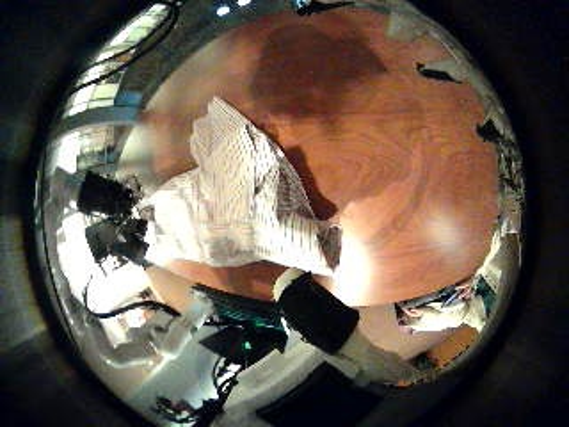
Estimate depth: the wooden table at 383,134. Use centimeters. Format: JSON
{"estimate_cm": 12.6}
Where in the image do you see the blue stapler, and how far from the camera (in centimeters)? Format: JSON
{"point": null, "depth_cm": null}
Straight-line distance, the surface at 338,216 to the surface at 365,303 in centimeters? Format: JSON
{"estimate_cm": 19.0}
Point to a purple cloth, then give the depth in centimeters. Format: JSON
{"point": null, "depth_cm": null}
